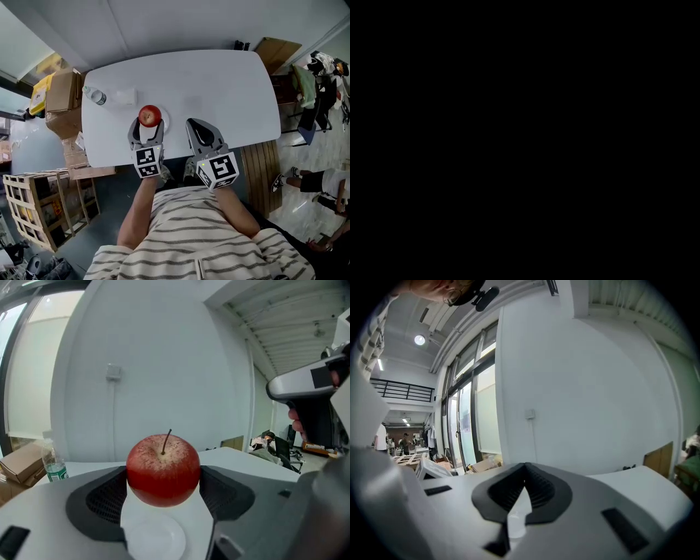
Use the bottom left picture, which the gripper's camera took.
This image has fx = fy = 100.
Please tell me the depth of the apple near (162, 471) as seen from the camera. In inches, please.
2.7
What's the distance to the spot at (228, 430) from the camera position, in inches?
45.6
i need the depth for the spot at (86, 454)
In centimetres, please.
44.4
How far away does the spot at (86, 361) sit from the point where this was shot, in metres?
0.387
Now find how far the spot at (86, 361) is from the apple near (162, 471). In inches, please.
26.7
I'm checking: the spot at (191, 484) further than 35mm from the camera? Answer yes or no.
yes
